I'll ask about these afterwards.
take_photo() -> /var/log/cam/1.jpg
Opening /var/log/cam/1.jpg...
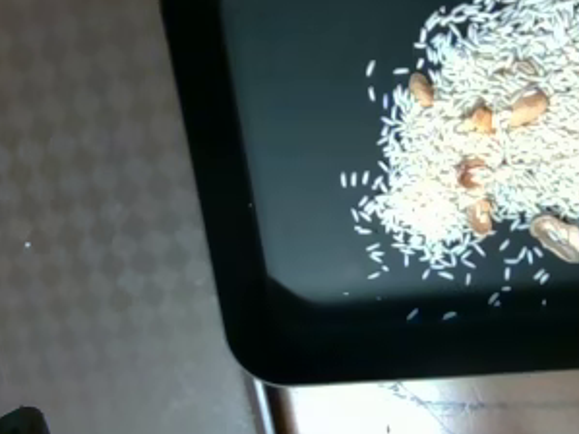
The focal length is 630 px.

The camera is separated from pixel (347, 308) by 30.0 centimeters.
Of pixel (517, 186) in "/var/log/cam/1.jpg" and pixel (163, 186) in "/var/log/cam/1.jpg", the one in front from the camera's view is pixel (517, 186) in "/var/log/cam/1.jpg".
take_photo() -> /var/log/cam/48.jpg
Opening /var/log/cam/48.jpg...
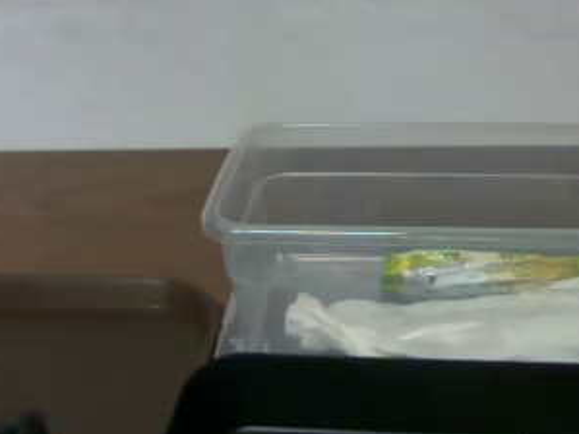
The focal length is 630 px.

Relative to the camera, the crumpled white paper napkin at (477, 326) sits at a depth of 33.6 centimeters.
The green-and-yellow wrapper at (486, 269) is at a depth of 37.8 centimeters.
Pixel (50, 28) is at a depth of 59.0 centimeters.
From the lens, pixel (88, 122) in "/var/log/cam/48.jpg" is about 63.2 centimeters away.
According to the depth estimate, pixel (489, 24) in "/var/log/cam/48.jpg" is 55.6 centimeters from the camera.
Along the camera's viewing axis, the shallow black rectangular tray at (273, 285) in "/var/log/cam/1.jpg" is 30.6 centimeters out.
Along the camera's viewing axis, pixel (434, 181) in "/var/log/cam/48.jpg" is 38.9 centimeters out.
